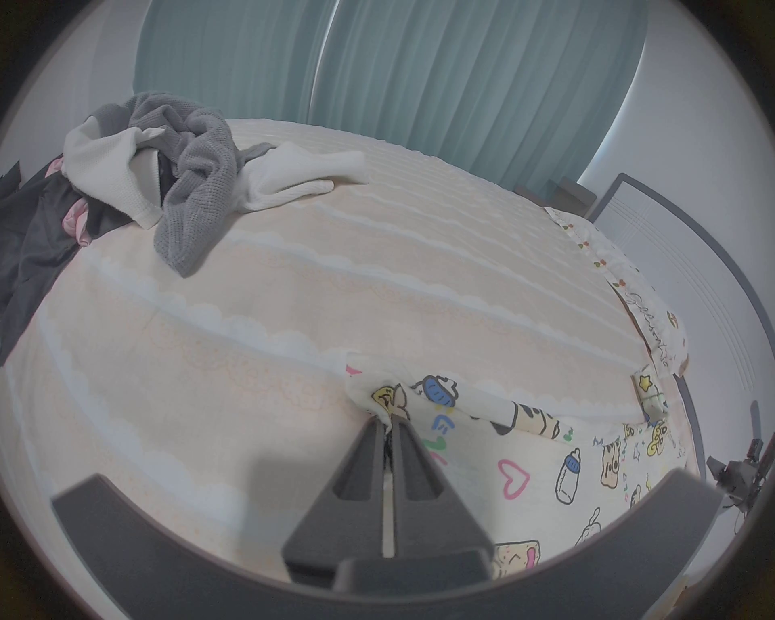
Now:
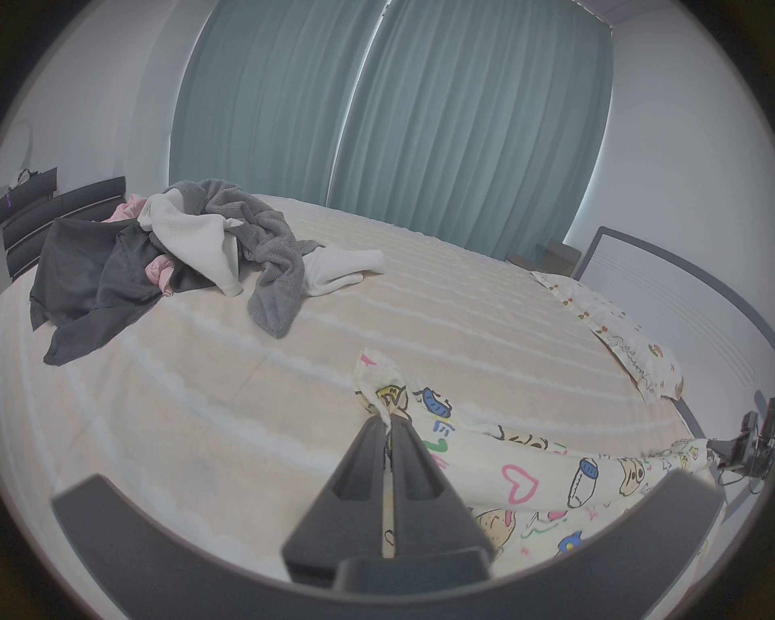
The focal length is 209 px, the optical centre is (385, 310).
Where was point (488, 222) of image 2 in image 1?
[497, 148]
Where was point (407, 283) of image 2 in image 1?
[397, 196]
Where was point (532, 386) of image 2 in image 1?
[563, 347]
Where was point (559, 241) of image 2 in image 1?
[573, 181]
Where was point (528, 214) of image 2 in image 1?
[542, 146]
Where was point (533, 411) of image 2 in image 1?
[567, 386]
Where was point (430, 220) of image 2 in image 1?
[430, 140]
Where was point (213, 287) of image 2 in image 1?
[130, 221]
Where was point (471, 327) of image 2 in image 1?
[484, 256]
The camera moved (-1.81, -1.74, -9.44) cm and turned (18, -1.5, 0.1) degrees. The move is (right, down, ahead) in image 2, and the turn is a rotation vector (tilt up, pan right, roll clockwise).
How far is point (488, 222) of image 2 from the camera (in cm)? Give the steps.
Match in image 1: (497, 148)
Lens distortion: too large to triangulate
Depth by eye ~ 122.3 cm
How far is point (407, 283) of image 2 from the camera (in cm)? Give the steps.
Match in image 1: (397, 196)
Lens distortion: too large to triangulate
Depth by eye ~ 40.9 cm
